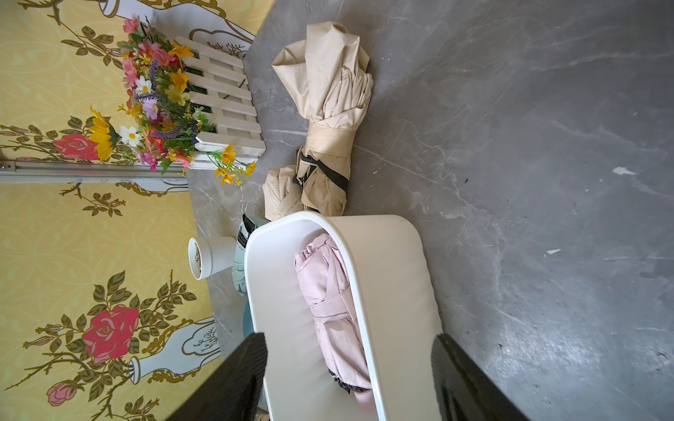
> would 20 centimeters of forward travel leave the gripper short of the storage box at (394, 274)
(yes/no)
No.
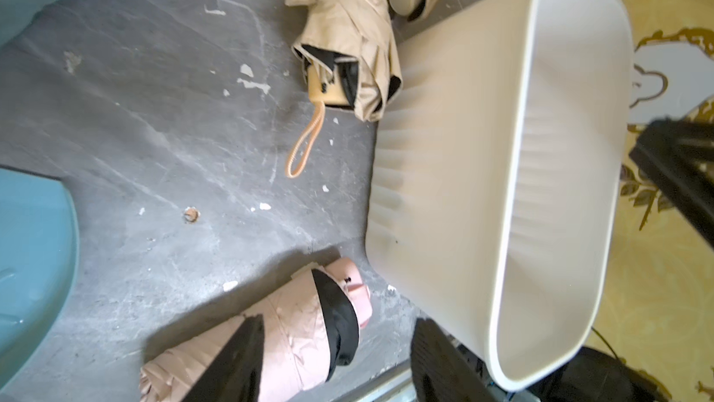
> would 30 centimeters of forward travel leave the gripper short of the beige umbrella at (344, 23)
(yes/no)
No.
